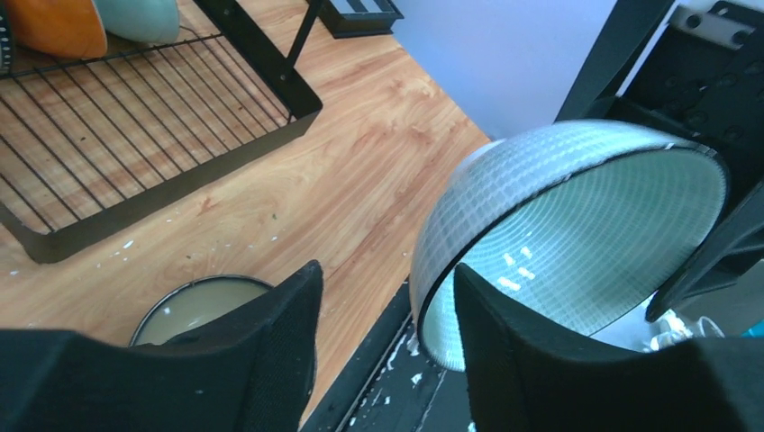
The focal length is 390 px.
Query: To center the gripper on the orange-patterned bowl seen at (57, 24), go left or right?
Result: left
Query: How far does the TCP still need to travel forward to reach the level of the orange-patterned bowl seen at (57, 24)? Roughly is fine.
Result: 22cm
